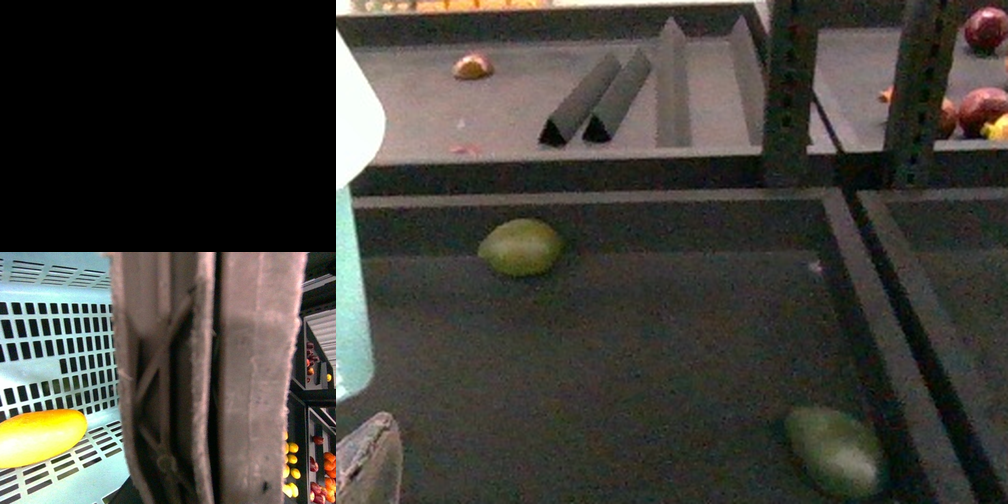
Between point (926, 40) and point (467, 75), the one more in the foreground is point (926, 40).
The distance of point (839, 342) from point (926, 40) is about 34 centimetres.
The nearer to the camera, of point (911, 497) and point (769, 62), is point (911, 497).
